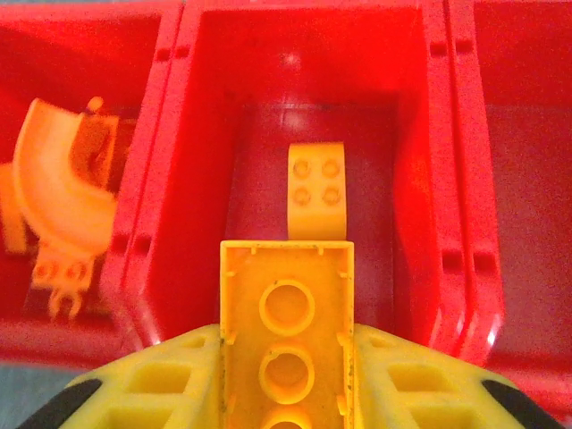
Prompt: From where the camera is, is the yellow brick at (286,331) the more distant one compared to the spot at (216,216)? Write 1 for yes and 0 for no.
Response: 0

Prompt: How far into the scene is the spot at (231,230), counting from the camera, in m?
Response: 0.210 meters

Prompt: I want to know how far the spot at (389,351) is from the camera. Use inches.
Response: 2.9 inches

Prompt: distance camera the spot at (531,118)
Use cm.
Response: 21.1 centimeters

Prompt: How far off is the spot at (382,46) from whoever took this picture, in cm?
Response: 17.4 centimeters

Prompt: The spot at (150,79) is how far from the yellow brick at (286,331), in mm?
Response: 130 millimeters

